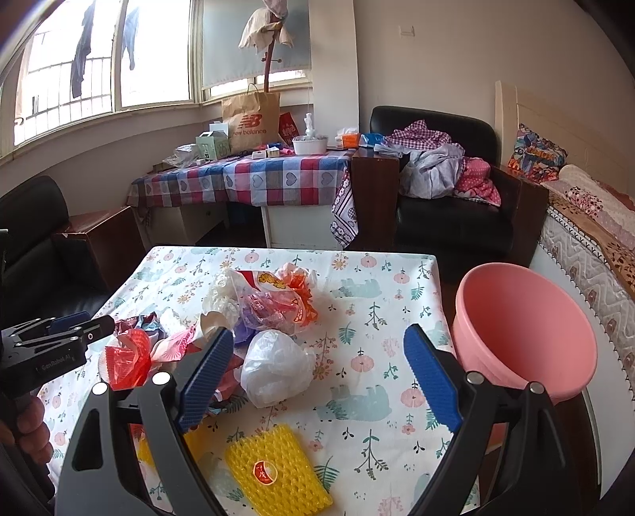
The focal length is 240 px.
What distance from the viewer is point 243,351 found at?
0.23 metres

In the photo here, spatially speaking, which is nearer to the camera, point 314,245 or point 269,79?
point 314,245

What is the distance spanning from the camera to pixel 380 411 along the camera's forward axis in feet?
0.58

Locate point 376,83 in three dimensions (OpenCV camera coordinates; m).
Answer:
(0.365, -1.116, 1.203)

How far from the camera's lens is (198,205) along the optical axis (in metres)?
1.32

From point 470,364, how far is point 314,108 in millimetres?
1528

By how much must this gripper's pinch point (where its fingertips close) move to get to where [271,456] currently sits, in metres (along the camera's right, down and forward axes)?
(-0.035, 0.104, 0.003)

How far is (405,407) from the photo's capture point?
0.18m

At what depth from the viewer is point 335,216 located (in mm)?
983

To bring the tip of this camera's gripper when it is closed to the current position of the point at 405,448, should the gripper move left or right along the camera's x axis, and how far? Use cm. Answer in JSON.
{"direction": "right", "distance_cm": 6.8}

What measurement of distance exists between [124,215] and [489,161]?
1.74 metres

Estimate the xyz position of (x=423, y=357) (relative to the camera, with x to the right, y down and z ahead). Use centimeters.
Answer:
(4.4, 4.0, 9.1)

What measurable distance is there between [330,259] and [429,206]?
27.96 inches

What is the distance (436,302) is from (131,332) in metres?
0.34

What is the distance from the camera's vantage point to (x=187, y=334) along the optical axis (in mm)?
199

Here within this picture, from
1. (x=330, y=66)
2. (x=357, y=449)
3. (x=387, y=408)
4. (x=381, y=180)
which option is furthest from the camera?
(x=330, y=66)

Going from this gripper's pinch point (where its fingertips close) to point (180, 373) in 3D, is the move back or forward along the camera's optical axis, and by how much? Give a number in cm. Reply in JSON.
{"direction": "back", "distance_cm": 5.5}

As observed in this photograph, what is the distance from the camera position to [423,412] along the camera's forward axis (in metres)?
0.17

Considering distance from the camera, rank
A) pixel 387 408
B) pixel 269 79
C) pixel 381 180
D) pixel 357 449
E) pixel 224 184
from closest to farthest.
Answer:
pixel 357 449 < pixel 387 408 < pixel 381 180 < pixel 224 184 < pixel 269 79

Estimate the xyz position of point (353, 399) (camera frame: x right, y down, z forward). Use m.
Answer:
(0.031, 0.122, 0.190)

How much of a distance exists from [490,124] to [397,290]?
62.73 inches

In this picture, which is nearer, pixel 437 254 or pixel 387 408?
pixel 387 408

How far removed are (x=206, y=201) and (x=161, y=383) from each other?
1.21m

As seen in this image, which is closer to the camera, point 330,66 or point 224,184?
point 224,184

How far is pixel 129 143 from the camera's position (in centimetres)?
101.4

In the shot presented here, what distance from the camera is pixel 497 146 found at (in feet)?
3.50

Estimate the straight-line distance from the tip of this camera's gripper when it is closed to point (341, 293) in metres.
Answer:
0.18
